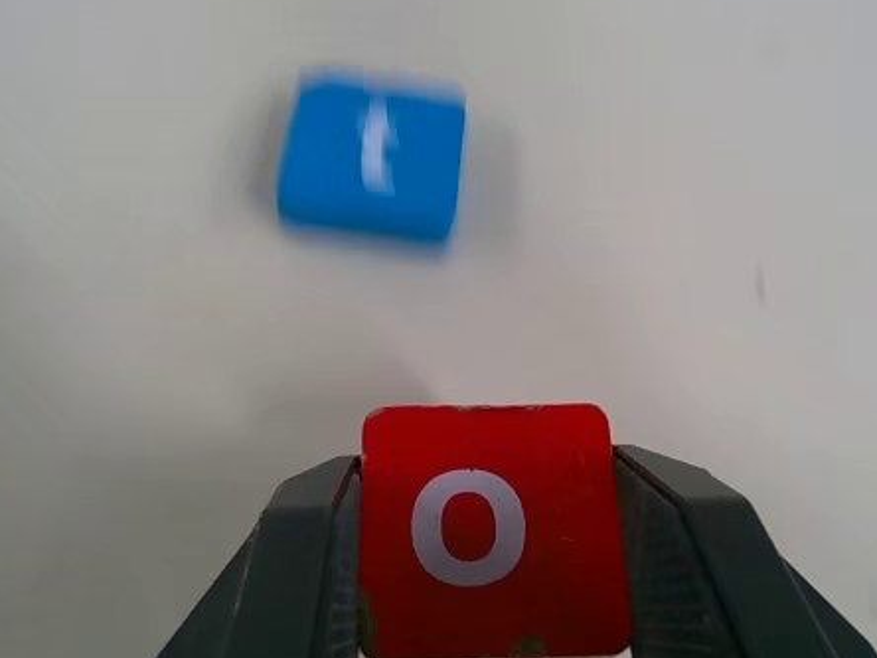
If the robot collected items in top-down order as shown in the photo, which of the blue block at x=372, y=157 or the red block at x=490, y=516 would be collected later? the red block
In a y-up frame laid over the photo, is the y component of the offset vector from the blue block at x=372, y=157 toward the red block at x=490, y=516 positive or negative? negative
